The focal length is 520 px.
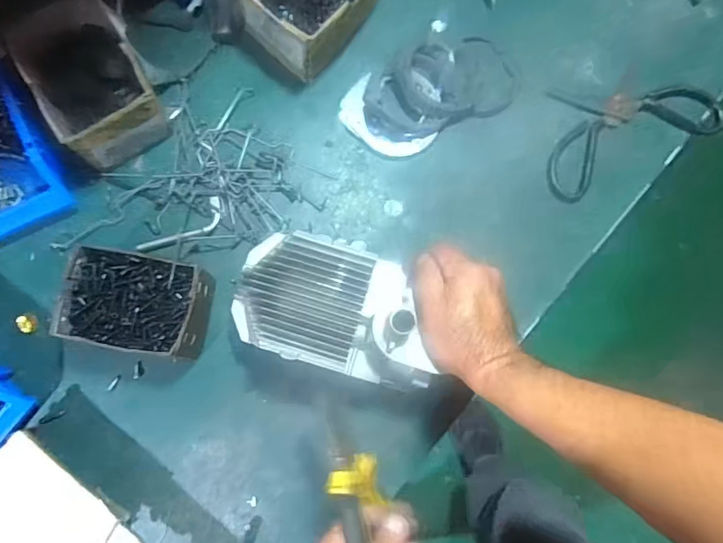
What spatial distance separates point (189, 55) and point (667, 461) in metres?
0.622

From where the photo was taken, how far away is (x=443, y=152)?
646mm

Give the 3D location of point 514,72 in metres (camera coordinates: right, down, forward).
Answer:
(0.178, -0.237, 0.671)

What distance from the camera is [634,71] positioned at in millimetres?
683

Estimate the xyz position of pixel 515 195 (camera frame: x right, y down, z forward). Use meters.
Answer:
(0.176, -0.088, 0.651)

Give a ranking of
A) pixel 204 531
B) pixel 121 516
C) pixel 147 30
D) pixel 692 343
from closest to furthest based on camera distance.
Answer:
pixel 121 516 → pixel 204 531 → pixel 147 30 → pixel 692 343

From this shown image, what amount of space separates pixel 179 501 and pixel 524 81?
646 mm

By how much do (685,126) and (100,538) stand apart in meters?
0.807

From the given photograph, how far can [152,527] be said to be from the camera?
0.560 m

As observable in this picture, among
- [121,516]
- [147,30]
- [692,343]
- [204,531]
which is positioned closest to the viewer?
[121,516]

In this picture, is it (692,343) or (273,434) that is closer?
(273,434)

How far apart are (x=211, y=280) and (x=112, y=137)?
0.190 m

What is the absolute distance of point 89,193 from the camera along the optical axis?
59.1 centimetres

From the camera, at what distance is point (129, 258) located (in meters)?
0.520

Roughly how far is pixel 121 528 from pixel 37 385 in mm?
198

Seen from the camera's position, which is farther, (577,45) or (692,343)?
(692,343)

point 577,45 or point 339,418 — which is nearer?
point 339,418

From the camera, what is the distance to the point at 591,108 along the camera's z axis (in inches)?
26.52

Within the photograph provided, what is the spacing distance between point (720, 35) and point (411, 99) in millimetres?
379

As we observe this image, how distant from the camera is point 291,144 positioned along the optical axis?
0.632 meters

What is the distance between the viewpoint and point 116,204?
0.596 m

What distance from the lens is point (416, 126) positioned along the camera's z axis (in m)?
0.637

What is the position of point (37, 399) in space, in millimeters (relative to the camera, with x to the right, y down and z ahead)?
(-372, 147, 549)
